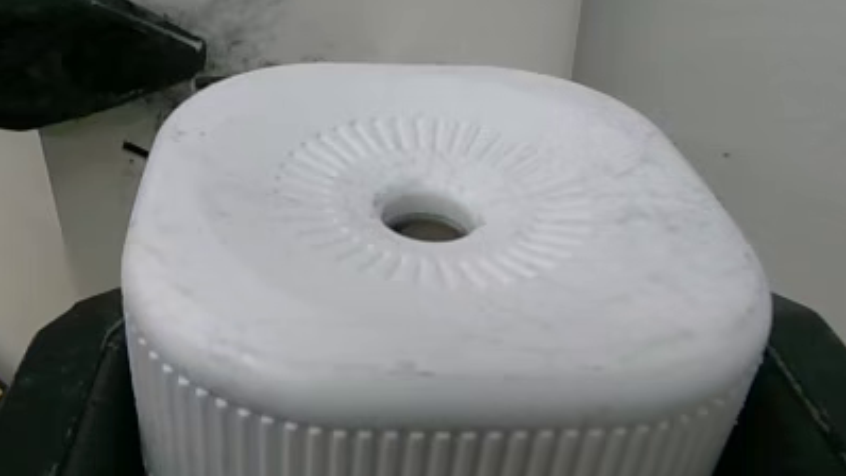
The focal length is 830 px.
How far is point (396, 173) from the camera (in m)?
0.084
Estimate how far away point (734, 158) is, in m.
0.158
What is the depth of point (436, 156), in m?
0.087
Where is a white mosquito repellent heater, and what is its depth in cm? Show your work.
Location: (443, 275)
Edge pixels: (132, 392), (749, 392)
Size in pixels = 749 - 132 = 617 px
Real size ≈ 5.1 cm
Depth = focal length * real size / size in pixels = 830 * 5.1 / 617 = 6.9 cm
